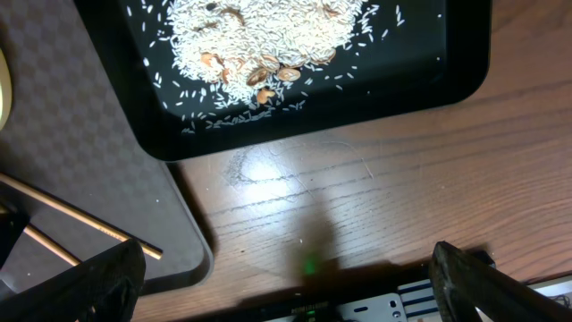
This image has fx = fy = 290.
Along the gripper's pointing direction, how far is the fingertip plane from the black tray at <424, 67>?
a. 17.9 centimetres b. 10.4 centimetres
a. 17.9 centimetres
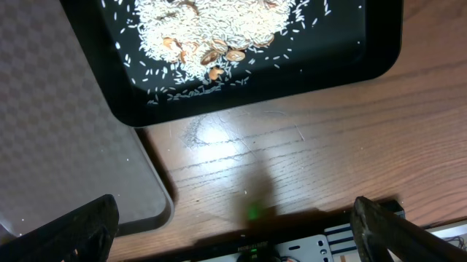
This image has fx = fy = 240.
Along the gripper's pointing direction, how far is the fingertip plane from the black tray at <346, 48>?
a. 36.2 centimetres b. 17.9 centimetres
b. 17.9 centimetres
